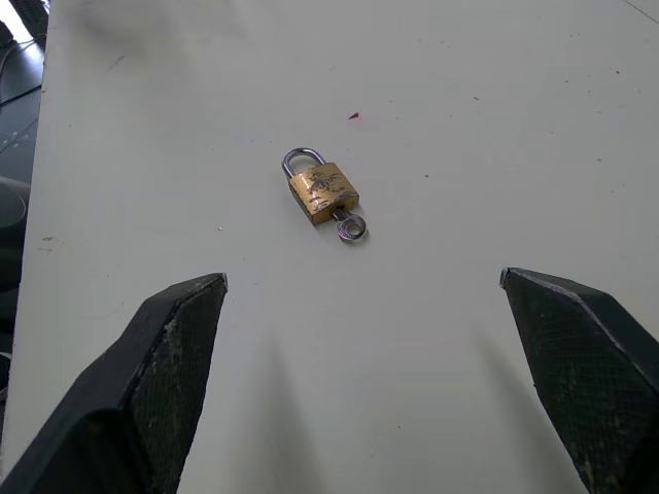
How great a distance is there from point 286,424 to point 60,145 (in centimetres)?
18.5

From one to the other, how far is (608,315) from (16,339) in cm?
19.0

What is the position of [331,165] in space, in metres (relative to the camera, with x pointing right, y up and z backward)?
(0.003, 0.038, -0.187)

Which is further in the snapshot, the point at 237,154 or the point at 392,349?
the point at 237,154

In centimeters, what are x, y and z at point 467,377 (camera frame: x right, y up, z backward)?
(4.7, -4.3, -13.2)

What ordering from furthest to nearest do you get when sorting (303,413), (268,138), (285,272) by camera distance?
(268,138), (285,272), (303,413)

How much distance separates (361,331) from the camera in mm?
152

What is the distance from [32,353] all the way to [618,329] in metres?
0.18

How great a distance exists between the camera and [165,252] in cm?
17.4

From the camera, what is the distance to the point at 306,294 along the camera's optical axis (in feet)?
0.53

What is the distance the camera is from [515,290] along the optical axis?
0.10 metres

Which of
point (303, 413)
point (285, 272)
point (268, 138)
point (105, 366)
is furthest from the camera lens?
point (268, 138)

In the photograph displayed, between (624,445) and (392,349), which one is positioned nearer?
(624,445)

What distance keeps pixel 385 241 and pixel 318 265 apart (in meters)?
0.03

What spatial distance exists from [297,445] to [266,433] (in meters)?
0.01

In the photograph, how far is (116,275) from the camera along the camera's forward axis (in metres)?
0.17

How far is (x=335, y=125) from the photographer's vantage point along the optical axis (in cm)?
21.4

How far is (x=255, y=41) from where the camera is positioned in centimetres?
25.8

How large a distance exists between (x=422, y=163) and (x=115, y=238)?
147 mm

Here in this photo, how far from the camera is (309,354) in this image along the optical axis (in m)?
0.15

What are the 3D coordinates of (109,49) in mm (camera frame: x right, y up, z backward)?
(-137, 126, -256)

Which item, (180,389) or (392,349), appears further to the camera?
(392,349)

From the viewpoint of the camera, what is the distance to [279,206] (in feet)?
0.61
